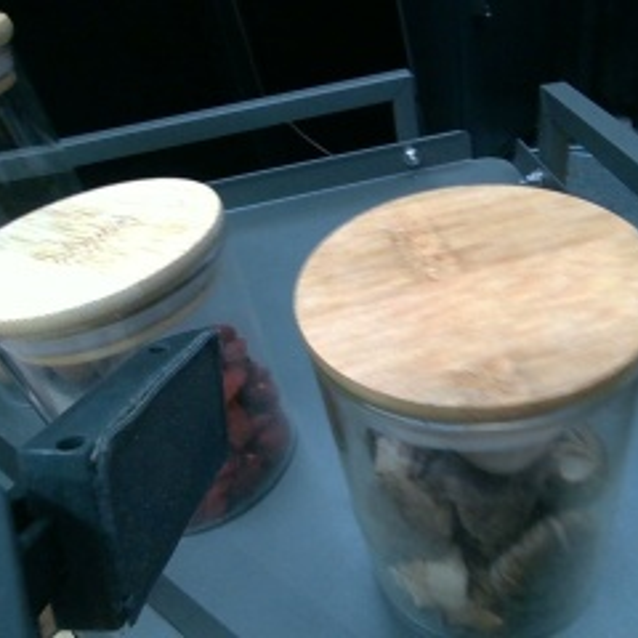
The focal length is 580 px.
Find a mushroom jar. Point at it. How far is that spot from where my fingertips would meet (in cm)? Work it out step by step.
Where the fingertips would meet: pixel (450, 363), depth ≈ 11.2 cm
Mushroom jar: pixel (482, 293), depth ≈ 10.2 cm
Forward = object depth − fingertip depth = 10.2 − 11.2 = -1.0 cm
Right of the fingertips ≈ 0.5 cm
Down from the fingertips ≈ -1.3 cm
Distance = √(forward² + right² + down²) = √((-1.0)² + 0.5² + (-1.3)²) = 1.7 cm
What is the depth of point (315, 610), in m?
0.150
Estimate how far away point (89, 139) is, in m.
0.299
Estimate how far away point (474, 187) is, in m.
0.132
